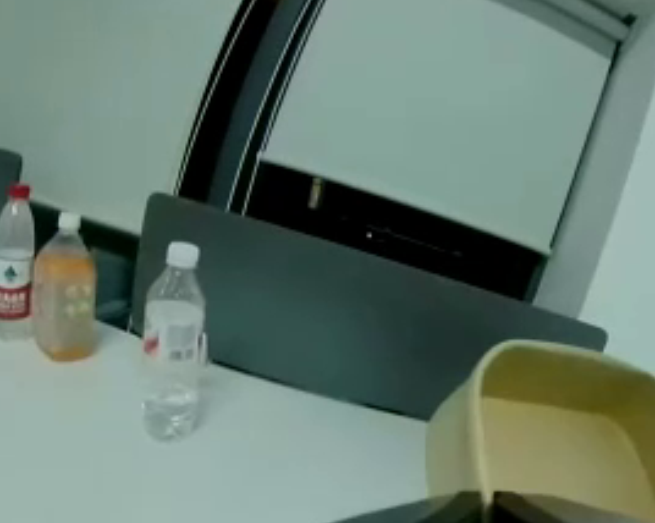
depth of pixel column 556, row 453
In mm, please. Reply in plain English.
Answer: The scene depth at pixel column 556, row 453 is 143 mm.
So how far away from us is pixel column 255, row 179 in this picture? In mm, please. Reply in plain English.
Answer: Along the camera's viewing axis, pixel column 255, row 179 is 863 mm out.
Is pixel column 526, row 384 nearer to the point the photo was taken from than pixel column 331, row 345? True or false?
Answer: True.
Compute the norm of the vector from pixel column 255, row 179 to pixel column 526, row 384. In mm, please. Reply in plain English.
Answer: In the real scene, pixel column 255, row 179 and pixel column 526, row 384 are separated by 790 mm, point to point.
Based on this photo, what's the distance between pixel column 556, row 453 and pixel column 147, row 240? In mm, please. Reply in plain English.
Answer: The vector from pixel column 556, row 453 to pixel column 147, row 240 has a length of 655 mm.
Range to pixel column 147, row 240? In mm, please. Reply in plain English.
Answer: Pixel column 147, row 240 is at a depth of 641 mm.
